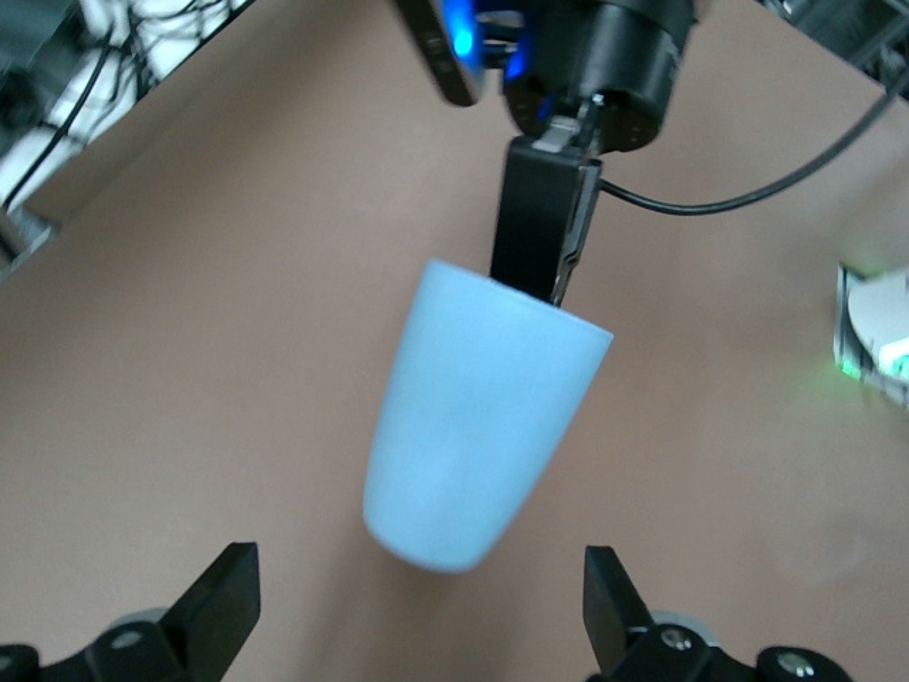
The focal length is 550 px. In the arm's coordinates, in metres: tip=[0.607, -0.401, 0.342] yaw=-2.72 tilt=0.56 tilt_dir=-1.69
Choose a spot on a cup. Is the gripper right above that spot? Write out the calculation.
Cup: at (493, 370)
Where the gripper would land: (326, 568)
Gap right in the picture ≈ 0.029 m
Gap up in the picture ≈ 0.066 m
Picture right, in the arm's axes = (cos(yaw), sin(yaw)) = (cos(-2.72), sin(-2.72)) = (-0.912, -0.409)
Picture up, in the arm's axes = (-sin(yaw), cos(yaw)) = (0.409, -0.912)
Move = gap right · picture right + gap up · picture up = 0.029 · (-0.912, -0.409) + 0.066 · (0.409, -0.912) = (0.001, -0.072) m
Goal = tip + move = (0.607, -0.401) + (0.001, -0.072) = (0.608, -0.473) m
Distance to move = √(0.001² + (-0.072)²) = 0.072 m
Lined up (within 0.02 m)? 0.072 ≥ 0.02, so no
